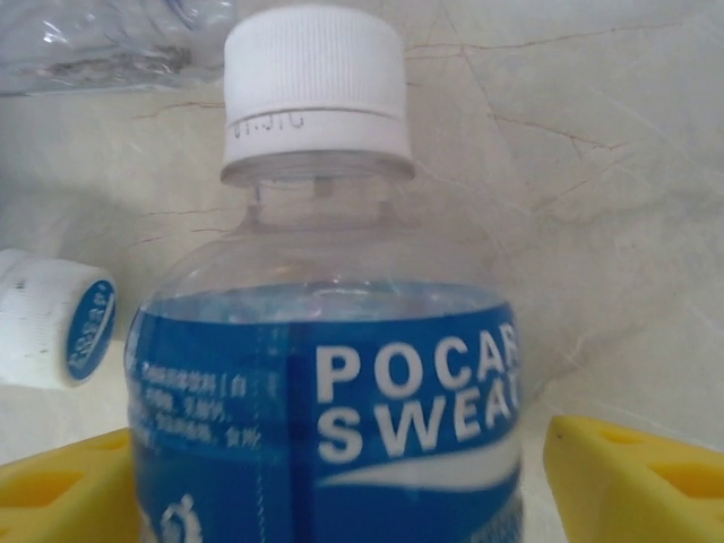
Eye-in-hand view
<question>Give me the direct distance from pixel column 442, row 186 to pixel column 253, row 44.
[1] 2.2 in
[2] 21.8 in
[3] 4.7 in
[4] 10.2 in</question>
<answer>1</answer>
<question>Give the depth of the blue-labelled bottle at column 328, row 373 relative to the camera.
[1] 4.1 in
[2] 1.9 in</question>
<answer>2</answer>
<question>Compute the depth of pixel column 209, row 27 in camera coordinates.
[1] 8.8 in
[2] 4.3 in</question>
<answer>2</answer>
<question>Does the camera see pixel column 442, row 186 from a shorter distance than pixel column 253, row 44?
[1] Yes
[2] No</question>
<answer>2</answer>
